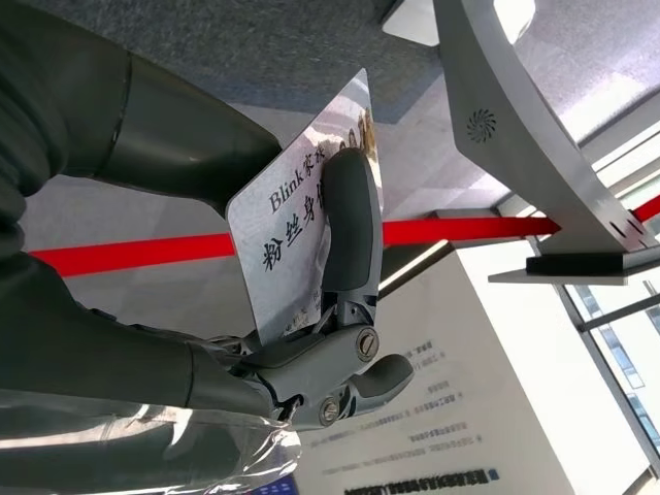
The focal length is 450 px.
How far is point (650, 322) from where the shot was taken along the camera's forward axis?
130.89 inches

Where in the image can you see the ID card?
[304,236]

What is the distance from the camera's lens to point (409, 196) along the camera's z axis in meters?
2.813

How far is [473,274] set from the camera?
3.079 m

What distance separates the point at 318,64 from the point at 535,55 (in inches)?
42.37

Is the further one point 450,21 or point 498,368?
point 498,368

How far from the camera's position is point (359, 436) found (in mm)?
3652

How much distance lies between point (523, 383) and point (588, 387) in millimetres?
832

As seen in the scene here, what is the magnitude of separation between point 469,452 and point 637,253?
2.454 metres

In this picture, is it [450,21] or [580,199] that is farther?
[450,21]

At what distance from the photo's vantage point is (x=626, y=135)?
2.934 meters

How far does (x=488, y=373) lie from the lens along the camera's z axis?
2909 mm

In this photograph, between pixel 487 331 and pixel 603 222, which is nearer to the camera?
pixel 603 222

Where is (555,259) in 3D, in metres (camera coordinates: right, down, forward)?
(0.543, 0.029, 1.064)

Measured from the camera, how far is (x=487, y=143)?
3.935ft

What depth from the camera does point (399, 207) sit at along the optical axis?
290.9 cm

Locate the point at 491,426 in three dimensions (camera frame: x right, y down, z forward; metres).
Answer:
(1.059, 1.175, 2.880)

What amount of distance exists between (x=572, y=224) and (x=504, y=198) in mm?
2704
